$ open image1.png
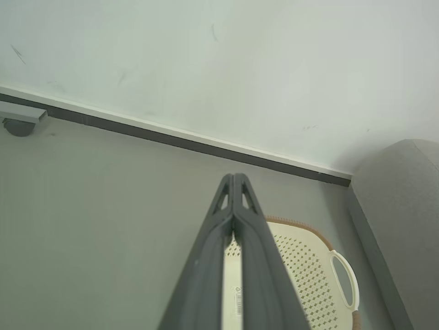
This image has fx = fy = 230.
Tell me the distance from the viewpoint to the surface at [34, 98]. 572 millimeters
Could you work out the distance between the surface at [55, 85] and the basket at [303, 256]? 726 millimeters
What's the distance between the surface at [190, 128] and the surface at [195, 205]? 226 millimeters
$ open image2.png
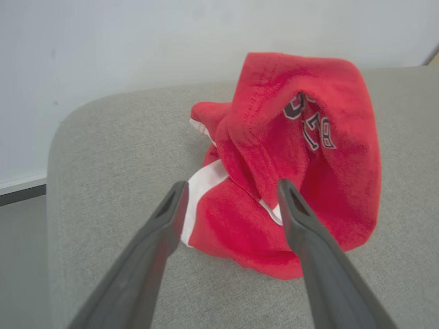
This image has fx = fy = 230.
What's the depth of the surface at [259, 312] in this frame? 163 millimeters
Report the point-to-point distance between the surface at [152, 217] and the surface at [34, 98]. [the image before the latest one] 439 millimeters
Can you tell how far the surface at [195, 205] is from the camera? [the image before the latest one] 573 millimeters
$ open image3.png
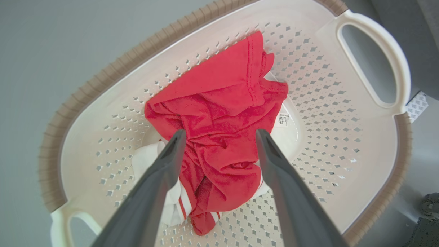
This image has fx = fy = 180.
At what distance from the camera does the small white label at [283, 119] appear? 267 millimeters
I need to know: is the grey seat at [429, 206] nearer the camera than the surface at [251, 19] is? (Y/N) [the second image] Y
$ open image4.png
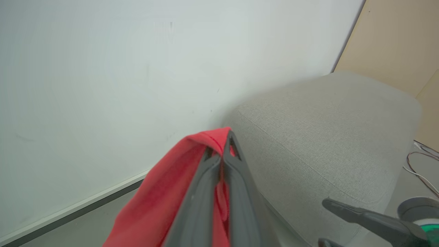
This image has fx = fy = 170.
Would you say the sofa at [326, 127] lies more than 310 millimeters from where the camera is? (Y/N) Y
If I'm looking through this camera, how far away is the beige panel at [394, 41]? 951 millimeters
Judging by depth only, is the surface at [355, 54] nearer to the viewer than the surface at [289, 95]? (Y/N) N
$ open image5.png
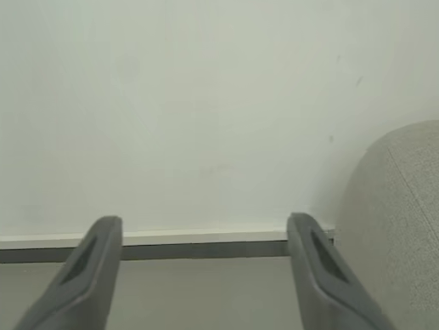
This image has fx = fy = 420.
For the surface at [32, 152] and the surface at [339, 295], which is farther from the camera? The surface at [32, 152]
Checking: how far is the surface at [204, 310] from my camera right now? 659 millimeters
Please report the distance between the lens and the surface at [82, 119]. 625 millimeters
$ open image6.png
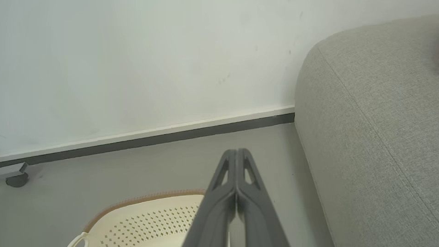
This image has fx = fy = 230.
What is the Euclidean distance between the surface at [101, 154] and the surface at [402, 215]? 854 millimeters
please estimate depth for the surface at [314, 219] 469 millimeters
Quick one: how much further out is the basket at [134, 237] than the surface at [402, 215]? 308 millimeters
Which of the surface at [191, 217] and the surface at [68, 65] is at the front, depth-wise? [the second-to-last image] The surface at [68, 65]
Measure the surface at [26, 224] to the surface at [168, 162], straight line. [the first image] 332 millimeters
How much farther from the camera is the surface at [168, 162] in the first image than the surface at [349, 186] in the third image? 435 millimeters
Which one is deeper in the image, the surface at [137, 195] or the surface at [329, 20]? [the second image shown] The surface at [329, 20]
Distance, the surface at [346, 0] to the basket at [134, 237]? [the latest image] 725 millimeters
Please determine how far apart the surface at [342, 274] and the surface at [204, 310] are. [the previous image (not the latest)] 609 millimeters
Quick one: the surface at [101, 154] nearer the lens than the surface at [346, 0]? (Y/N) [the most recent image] N
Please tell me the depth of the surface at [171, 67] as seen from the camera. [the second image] 475 millimeters
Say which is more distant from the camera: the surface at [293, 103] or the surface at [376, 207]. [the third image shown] The surface at [293, 103]
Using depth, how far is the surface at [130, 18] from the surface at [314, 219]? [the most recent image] 620 millimeters
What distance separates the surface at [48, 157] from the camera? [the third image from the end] 396 millimeters
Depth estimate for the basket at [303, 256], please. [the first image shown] 479 millimeters
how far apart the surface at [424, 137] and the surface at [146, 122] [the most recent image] 691 millimeters
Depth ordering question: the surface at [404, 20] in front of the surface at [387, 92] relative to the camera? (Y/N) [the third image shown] Y
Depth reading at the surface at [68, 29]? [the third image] 229 millimeters
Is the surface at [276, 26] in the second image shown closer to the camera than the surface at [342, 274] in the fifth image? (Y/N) N
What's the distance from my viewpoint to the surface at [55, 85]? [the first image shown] 562 millimeters
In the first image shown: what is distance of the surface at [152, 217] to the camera 517 millimeters
